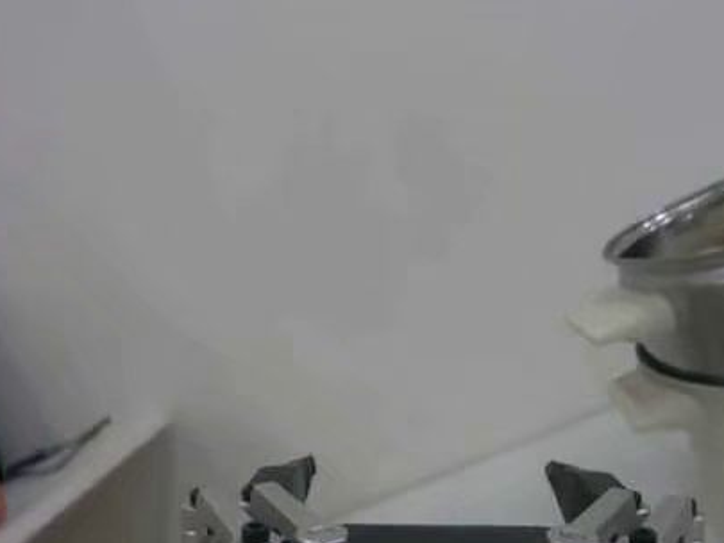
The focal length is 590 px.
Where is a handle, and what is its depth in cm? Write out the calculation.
Pixel: (619, 315)
Opposite edges: (567, 322), (672, 307)
Apparent size = sqrt((672 - 567)^2 + (322 - 307)^2) = 106 px
Actual size ≈ 6.5 cm
Depth = focal length * actual size / apparent size = 590 * 6.5 / 106 = 36.2 cm
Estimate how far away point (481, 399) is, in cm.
68.3
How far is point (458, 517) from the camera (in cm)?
59.1
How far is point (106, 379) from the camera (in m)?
0.705
